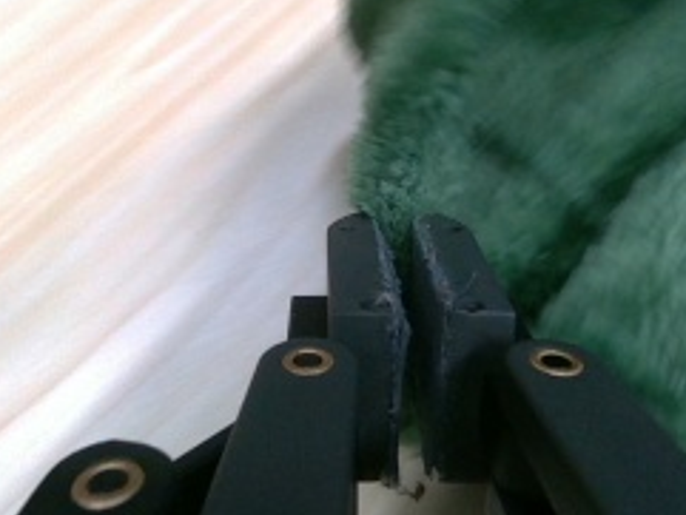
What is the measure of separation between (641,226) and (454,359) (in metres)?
0.047

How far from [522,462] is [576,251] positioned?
0.060m

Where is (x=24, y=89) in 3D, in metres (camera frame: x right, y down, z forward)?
(-0.096, -0.050, 0.182)

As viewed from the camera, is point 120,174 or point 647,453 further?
point 120,174

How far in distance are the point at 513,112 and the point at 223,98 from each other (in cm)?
9.2

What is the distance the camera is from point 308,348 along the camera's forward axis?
0.075 meters

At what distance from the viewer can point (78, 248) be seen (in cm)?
16.2

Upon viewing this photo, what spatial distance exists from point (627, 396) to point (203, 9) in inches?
7.11

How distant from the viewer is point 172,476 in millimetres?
60

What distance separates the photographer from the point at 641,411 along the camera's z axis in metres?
0.064

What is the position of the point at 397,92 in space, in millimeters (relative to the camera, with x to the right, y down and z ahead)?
(11, -34, 125)

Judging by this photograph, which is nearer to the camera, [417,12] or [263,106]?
[417,12]

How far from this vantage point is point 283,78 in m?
0.189

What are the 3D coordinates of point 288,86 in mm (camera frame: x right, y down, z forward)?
(-17, -53, 188)

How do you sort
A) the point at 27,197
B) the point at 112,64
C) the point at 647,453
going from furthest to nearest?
the point at 112,64 > the point at 27,197 > the point at 647,453

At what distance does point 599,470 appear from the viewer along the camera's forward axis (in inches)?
2.21

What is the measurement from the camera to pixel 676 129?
0.394 feet

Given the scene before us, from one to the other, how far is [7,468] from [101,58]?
11.9 cm

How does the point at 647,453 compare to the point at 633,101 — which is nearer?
the point at 647,453

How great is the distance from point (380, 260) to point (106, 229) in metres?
0.100

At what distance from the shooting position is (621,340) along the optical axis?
9.6cm

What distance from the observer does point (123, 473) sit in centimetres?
6.0

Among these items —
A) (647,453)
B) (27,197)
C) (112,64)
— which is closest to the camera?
(647,453)
